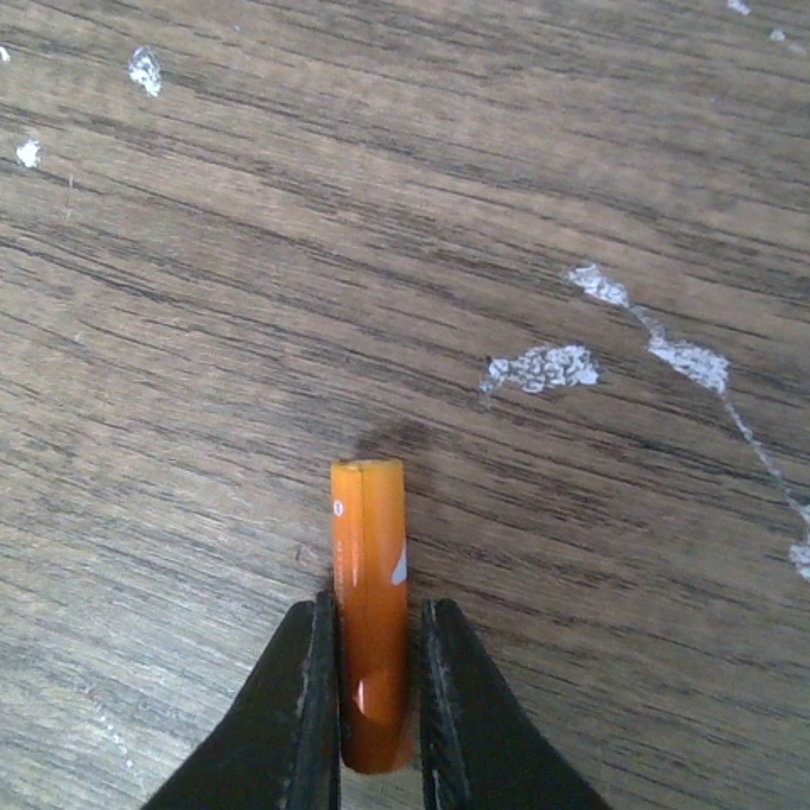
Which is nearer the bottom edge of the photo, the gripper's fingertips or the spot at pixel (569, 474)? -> the gripper's fingertips
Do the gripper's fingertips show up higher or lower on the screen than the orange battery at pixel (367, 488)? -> lower
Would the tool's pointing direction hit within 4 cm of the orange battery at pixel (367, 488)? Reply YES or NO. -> YES
